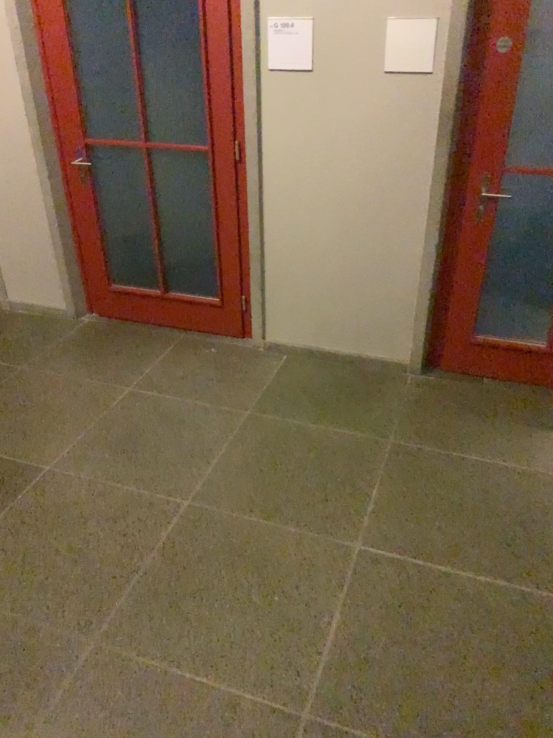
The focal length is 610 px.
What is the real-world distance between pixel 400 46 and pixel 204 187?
1.22 metres

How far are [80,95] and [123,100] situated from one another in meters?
0.29

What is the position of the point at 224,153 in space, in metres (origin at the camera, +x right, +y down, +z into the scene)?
(-0.26, -1.08, 3.19)

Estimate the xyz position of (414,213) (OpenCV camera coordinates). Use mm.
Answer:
(682, -722, 3002)

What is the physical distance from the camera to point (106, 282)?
407 centimetres

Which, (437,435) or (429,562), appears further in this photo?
(437,435)

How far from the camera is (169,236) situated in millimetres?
3604

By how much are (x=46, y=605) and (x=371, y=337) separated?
2089mm

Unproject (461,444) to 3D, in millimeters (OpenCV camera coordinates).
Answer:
(858, 383, 2838)

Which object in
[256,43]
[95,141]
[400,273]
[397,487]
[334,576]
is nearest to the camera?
[334,576]

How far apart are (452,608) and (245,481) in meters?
0.99

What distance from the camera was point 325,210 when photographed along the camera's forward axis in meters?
3.14

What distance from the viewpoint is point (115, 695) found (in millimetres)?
1850

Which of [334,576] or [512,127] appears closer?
[334,576]

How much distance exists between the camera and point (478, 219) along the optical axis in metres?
2.98

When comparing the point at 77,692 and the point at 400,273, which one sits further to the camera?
the point at 400,273

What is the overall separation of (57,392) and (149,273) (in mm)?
1011

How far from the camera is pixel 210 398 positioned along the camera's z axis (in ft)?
10.5

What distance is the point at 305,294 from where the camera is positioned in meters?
3.43

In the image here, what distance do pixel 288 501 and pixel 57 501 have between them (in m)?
0.96

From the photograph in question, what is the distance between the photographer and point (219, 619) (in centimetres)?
207

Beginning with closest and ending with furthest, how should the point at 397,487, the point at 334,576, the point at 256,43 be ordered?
the point at 334,576 < the point at 397,487 < the point at 256,43

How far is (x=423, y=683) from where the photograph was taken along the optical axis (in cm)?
186
